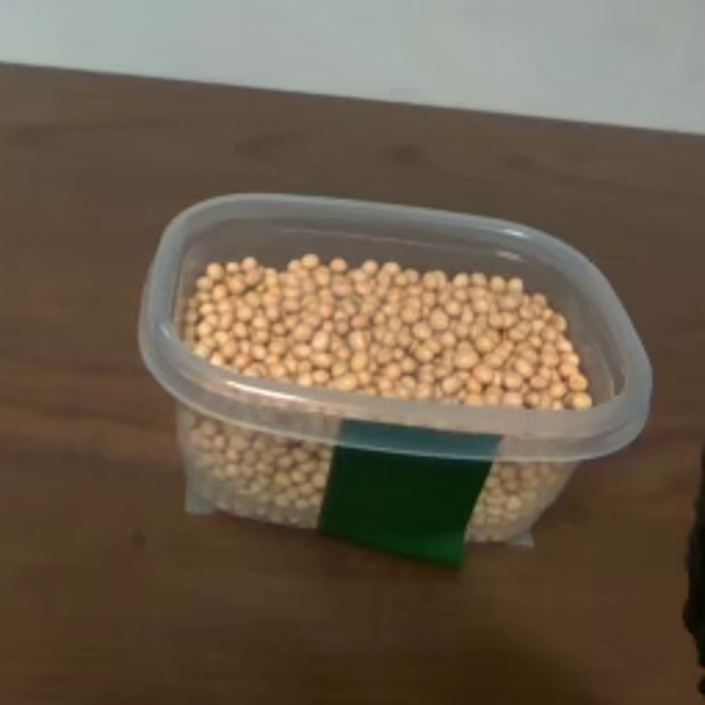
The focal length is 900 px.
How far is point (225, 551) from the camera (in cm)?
29.2
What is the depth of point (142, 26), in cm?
60.6
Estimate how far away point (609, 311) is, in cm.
30.5
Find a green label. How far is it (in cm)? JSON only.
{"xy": [396, 504], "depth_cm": 28.0}
